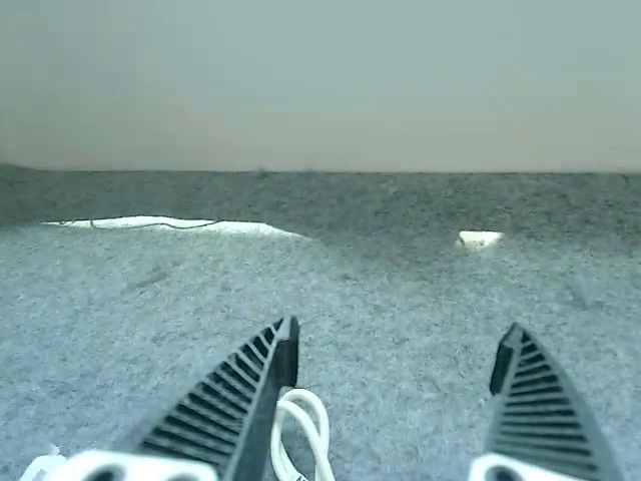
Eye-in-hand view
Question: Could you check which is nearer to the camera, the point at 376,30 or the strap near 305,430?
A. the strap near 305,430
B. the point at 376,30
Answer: A.

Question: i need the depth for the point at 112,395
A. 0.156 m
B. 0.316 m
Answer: B.

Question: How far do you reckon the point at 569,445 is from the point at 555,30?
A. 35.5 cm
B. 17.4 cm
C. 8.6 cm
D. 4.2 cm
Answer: A.

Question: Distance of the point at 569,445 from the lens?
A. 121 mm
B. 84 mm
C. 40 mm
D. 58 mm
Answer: B.

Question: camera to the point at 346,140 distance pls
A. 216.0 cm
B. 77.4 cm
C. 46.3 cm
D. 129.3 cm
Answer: C.

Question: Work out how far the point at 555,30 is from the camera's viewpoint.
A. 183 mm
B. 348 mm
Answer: B.

